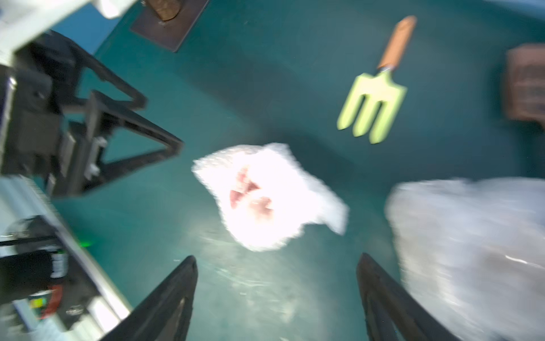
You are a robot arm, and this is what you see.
- the surface at (x=217, y=29) / the surface at (x=351, y=10) distance: 0.267 meters.
- range the surface at (x=64, y=272) to the surface at (x=201, y=195): 0.265 meters.
- the surface at (x=268, y=66) distance from lens: 0.359 meters.
- depth reading for the surface at (x=64, y=272): 0.325 meters.
- the surface at (x=480, y=50) camera distance: 0.306 meters.
- depth separation the surface at (x=190, y=232) to the surface at (x=217, y=29): 0.084 meters.
